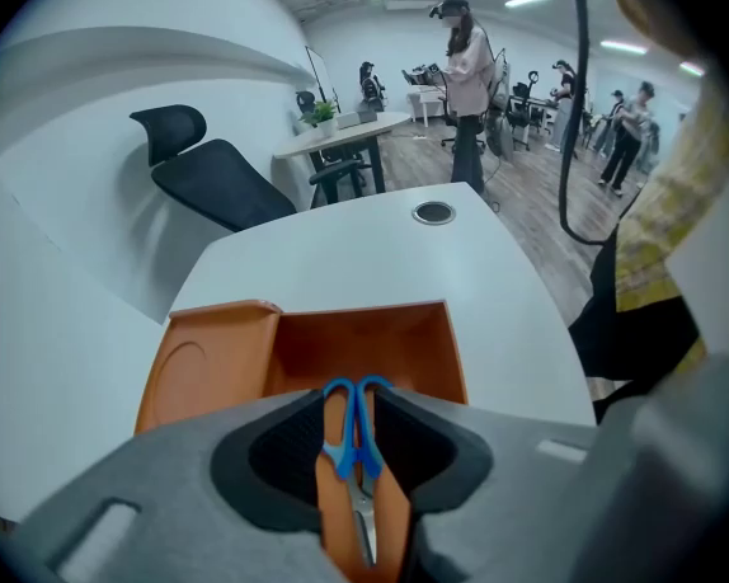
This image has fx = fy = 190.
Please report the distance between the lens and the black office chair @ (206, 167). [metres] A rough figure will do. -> About 0.43 metres
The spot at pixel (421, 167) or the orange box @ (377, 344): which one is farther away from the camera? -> The spot at pixel (421, 167)
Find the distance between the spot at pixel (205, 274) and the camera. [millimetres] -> About 326 millimetres
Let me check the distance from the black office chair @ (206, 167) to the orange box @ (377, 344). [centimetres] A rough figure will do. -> About 73 centimetres
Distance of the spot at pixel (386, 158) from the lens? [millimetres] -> About 2219 millimetres
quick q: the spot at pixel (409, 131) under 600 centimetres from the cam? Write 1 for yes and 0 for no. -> 1
